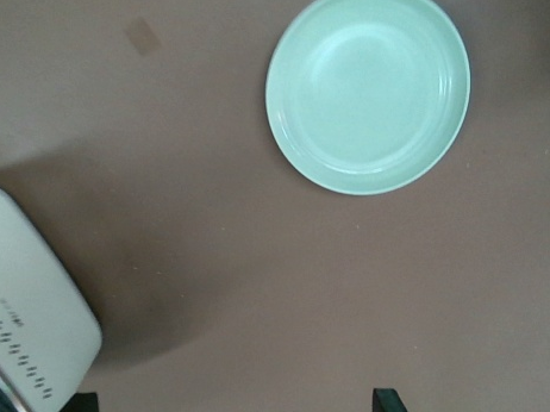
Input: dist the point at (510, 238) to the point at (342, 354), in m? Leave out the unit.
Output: 0.242
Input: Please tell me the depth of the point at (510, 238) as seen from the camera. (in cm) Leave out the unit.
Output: 52.9
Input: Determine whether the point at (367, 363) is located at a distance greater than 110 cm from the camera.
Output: no
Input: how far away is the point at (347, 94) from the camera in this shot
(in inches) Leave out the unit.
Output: 18.5
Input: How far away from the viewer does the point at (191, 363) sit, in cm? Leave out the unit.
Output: 57.4
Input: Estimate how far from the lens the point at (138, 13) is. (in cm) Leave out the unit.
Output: 44.9
